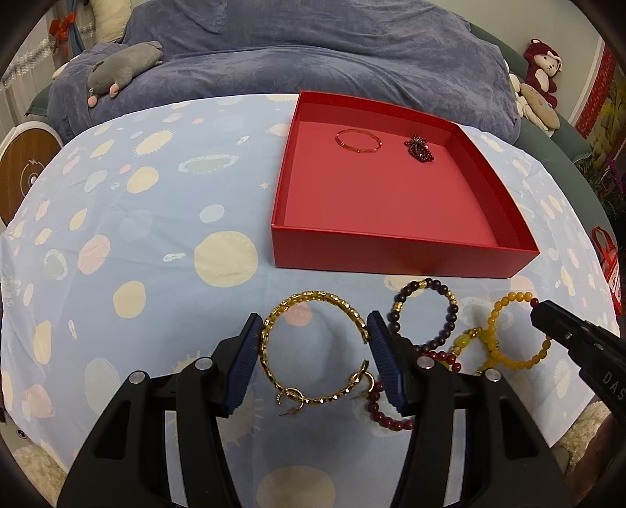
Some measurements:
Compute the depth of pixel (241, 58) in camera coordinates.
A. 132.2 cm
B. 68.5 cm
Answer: B. 68.5 cm
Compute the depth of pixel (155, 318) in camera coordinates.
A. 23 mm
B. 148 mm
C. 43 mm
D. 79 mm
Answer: B. 148 mm
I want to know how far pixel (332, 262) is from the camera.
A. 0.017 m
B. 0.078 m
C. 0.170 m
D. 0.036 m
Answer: C. 0.170 m
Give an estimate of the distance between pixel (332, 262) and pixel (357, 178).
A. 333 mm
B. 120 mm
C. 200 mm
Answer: B. 120 mm
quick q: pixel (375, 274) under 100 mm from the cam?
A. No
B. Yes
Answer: A. No
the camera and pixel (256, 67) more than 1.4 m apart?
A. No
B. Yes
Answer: A. No
